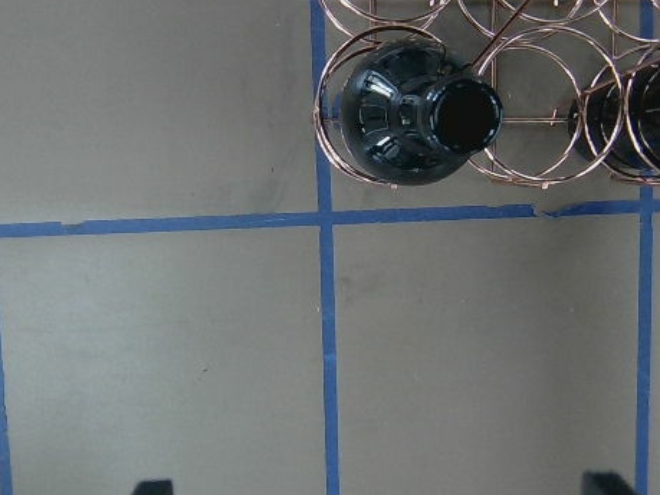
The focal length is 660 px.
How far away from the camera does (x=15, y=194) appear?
1.555 ft

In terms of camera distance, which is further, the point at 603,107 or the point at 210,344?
the point at 210,344

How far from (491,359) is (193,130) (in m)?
0.276

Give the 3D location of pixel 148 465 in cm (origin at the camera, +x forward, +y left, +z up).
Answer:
(49.8, 13.5, -16.3)

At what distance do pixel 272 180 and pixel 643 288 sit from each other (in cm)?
28.8

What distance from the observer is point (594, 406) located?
50.6 cm

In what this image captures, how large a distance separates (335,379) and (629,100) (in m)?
0.274

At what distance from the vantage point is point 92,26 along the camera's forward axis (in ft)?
1.519

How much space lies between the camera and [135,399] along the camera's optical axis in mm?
493

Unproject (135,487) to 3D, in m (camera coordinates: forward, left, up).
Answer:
(0.500, 0.146, -0.180)

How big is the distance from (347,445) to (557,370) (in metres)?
0.168

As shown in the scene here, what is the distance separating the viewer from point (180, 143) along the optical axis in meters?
0.474

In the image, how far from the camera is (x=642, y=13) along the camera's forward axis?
0.476 metres

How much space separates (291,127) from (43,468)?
12.30 inches

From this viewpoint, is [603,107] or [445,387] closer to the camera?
[603,107]

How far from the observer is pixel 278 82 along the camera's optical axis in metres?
0.472

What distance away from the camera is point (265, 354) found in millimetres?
493

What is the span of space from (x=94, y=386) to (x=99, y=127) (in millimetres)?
189

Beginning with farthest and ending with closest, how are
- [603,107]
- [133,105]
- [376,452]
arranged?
[376,452], [133,105], [603,107]

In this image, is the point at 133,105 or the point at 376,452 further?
the point at 376,452

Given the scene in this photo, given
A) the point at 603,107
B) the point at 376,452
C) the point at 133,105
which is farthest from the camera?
the point at 376,452

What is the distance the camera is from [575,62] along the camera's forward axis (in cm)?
47.8

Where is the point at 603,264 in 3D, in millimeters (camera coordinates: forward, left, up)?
(494, -203, -12)
